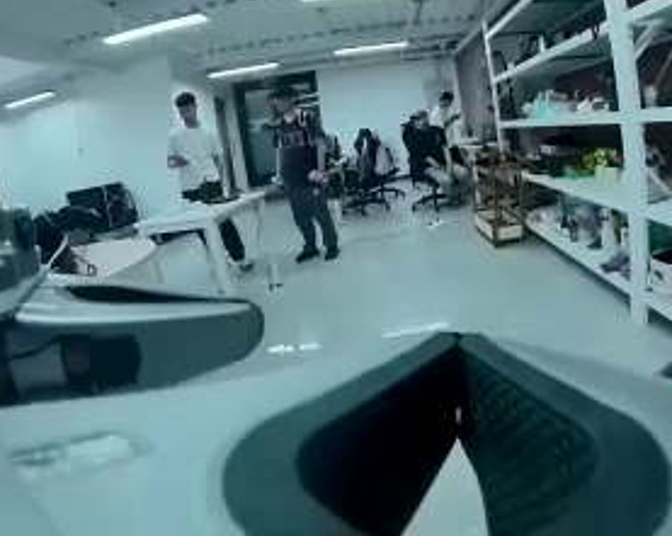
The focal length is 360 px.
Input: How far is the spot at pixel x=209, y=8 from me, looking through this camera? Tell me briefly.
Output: Around 3.69 metres.
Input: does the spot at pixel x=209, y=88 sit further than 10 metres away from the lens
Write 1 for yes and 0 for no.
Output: 0
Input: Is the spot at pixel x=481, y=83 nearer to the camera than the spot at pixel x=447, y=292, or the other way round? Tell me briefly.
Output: The spot at pixel x=447, y=292.
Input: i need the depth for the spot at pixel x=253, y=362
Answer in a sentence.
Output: I'd estimate 2.08 metres.
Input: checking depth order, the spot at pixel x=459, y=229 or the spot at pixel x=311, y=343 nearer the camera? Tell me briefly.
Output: The spot at pixel x=311, y=343.
